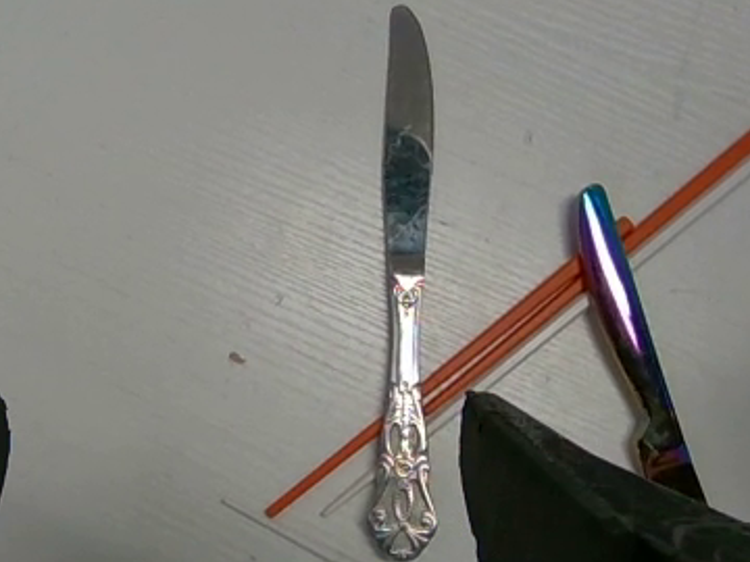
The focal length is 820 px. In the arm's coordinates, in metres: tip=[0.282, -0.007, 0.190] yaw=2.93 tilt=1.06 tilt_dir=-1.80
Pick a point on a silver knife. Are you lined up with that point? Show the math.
Silver knife: pixel (403, 517)
Spot straight below the gripper: (242, 435)
Error right in the image ≈ 0.062 m
Error up in the image ≈ -0.032 m
Image right, in the arm's axes = (cos(yaw), sin(yaw)) = (cos(2.93), sin(2.93)) = (-0.978, 0.210)
Image up, in the arm's axes = (-sin(yaw), cos(yaw)) = (-0.210, -0.978)
Move = error right * image right + error up * image up = 0.062 * (-0.978, 0.210) + (-0.032) * (-0.210, -0.978) = (-0.054, 0.044) m
Target = tip + move = (0.282, -0.007) + (-0.054, 0.044) = (0.228, 0.037) m
Length of the move = sqrt((-0.054)^2 + 0.044^2) = 0.070 m
Lined up (within 0.02 m)? 0.070 >= 0.02, so no
